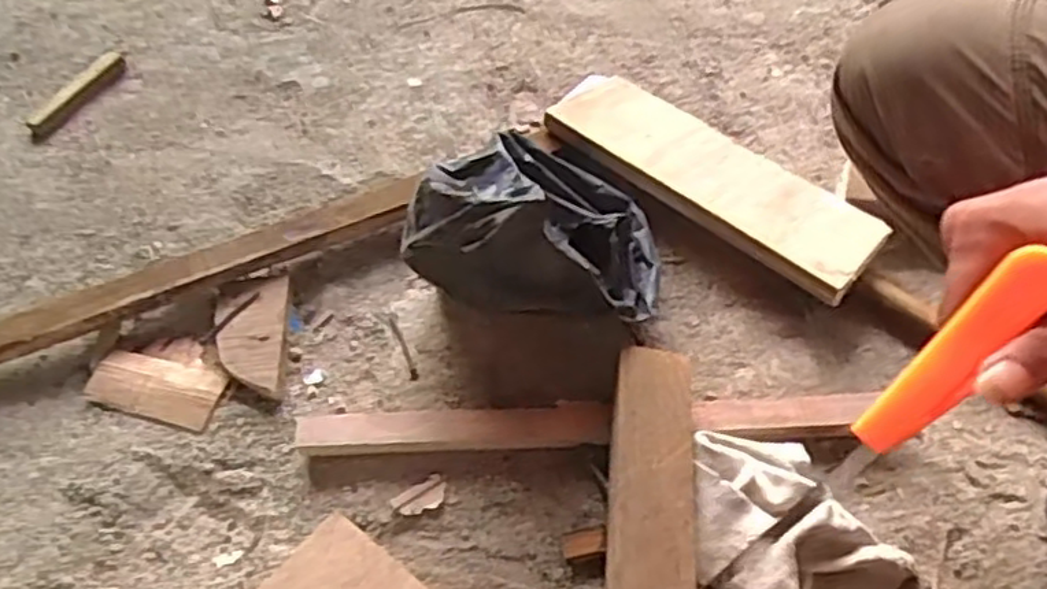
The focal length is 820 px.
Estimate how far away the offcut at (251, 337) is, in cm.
66.0
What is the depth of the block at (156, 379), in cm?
64.2
